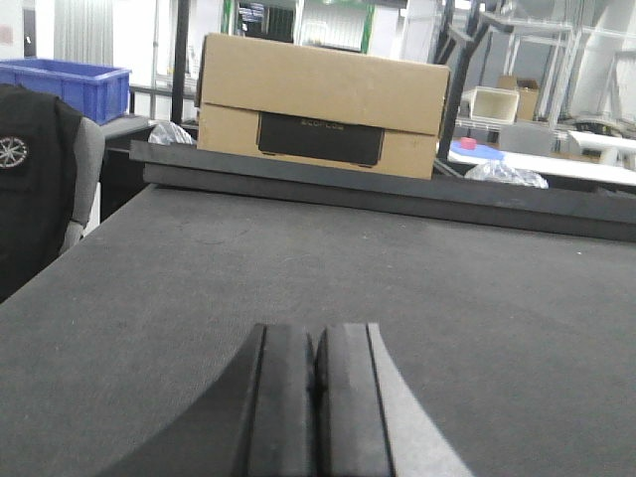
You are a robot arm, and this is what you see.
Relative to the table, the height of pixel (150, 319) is 0.0 cm.
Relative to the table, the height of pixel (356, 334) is 20.9 cm.
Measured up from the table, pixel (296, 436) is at 20.7 cm.
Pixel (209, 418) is 20.6 cm above the table.
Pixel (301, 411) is 20.7 cm above the table.
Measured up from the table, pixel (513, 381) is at 0.0 cm.
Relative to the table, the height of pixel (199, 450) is 20.7 cm.
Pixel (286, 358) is 20.7 cm above the table.
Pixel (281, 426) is 20.7 cm above the table.
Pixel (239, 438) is 20.7 cm above the table.
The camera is 26.3 cm above the table.
